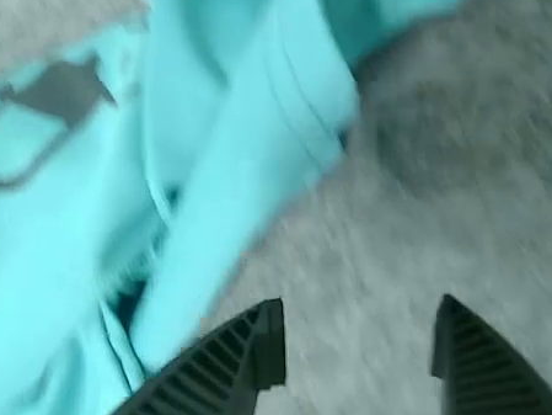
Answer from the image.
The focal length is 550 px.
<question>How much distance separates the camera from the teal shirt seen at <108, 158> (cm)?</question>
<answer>Approximately 21.2 cm</answer>
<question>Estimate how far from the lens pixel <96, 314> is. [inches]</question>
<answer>Approximately 8.5 in</answer>
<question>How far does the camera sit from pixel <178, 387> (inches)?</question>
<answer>Approximately 4.0 in</answer>
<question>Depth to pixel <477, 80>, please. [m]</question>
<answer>Approximately 0.176 m</answer>
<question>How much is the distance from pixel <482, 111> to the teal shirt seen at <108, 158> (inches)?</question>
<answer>Approximately 5.3 in</answer>
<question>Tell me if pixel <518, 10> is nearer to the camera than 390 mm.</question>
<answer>Yes</answer>
